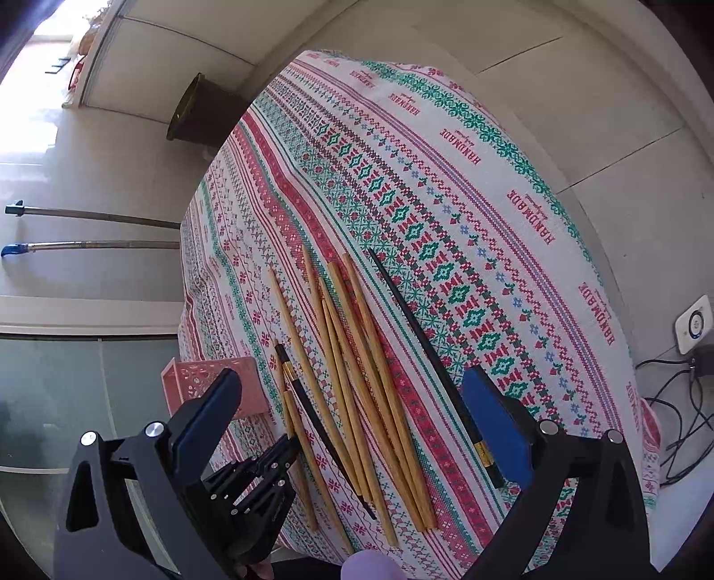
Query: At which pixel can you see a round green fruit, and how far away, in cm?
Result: no round green fruit visible
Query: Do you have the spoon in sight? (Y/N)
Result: N
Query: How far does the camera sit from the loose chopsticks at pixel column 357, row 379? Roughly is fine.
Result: roughly 21 centimeters
